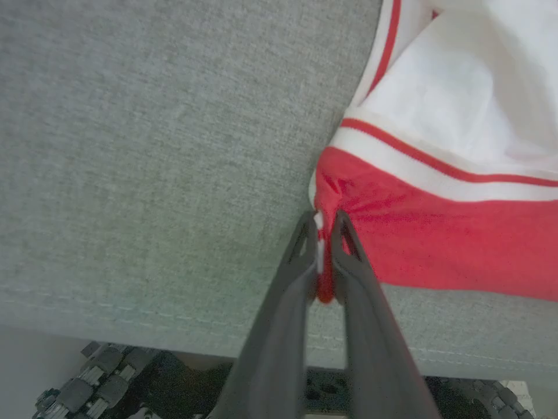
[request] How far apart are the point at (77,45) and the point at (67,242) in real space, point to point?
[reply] 2.4 inches.
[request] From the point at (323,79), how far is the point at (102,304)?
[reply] 4.4 inches.
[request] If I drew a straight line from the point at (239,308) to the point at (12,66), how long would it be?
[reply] 4.2 inches.
